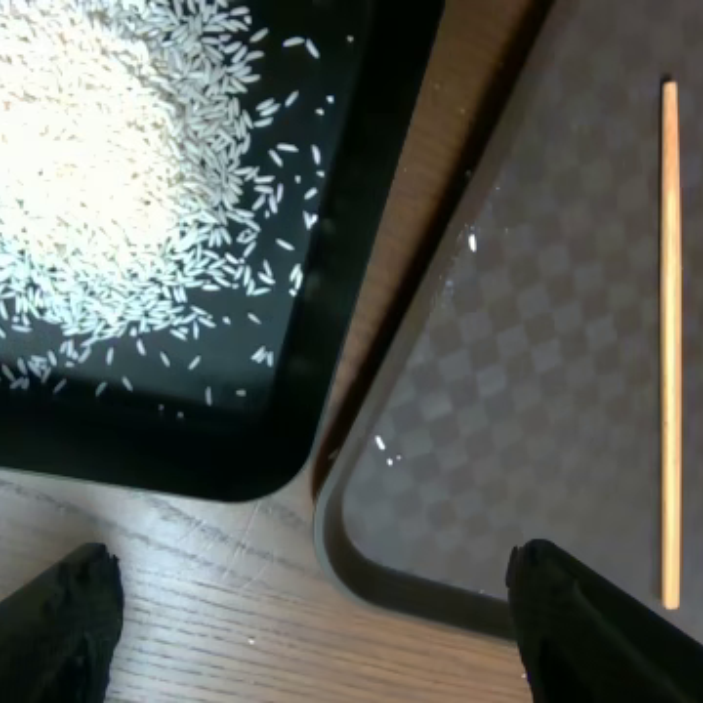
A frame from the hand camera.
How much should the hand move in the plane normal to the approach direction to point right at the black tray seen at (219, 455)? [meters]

left 0.032 meters and down 0.063 meters

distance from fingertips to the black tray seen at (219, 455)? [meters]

0.140 meters

